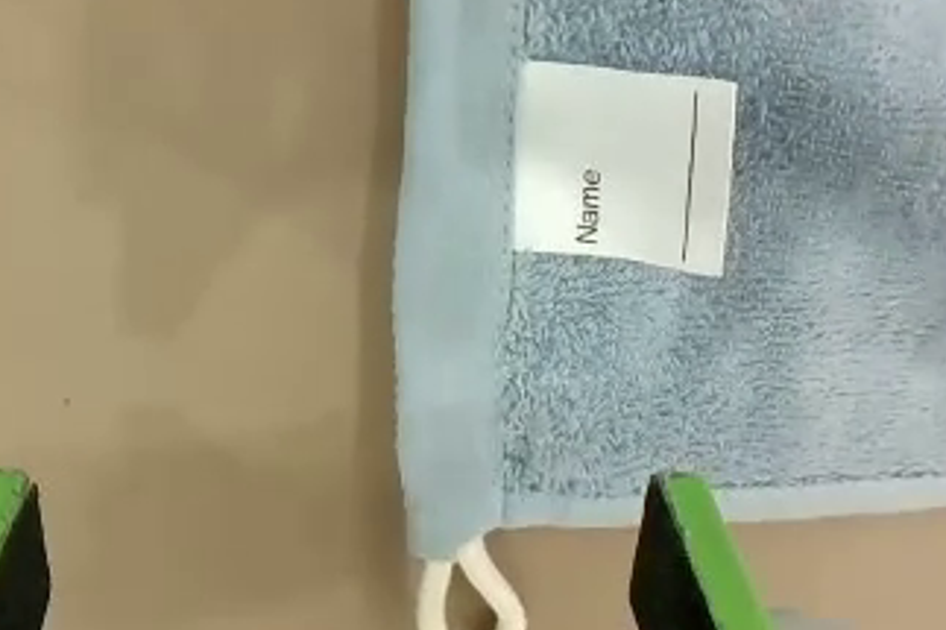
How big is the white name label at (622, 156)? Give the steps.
Physical span ≈ 3.1 cm
Edges: (612, 260), (631, 70)
Apparent span = √((631 - 612)² + (260 - 70)²) = 191 px
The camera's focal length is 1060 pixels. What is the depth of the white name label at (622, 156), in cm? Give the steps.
Depth = focal length × physical span / apparent span = 1060 × 3.1 / 191 = 17.2 cm
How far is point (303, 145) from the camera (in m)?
0.163
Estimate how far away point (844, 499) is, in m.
0.182
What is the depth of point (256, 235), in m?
0.167
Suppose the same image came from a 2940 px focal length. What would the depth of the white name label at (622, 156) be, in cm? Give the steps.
Depth = focal length × physical span / apparent span = 2940 × 3.1 / 191 = 47.7 cm
